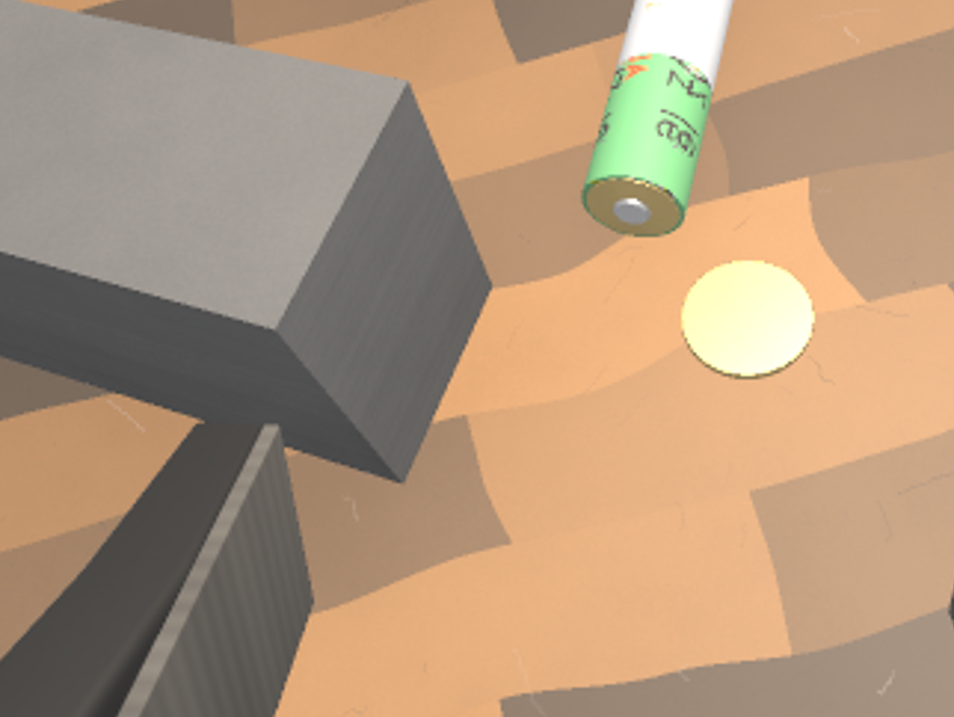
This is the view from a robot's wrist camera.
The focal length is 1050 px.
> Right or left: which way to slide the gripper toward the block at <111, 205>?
left
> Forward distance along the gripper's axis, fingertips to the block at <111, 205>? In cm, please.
6.6
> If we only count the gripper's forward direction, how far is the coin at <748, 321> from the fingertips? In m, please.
0.099
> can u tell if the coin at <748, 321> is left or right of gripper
right
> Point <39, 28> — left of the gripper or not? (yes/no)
yes
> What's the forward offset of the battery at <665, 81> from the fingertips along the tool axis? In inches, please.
5.0
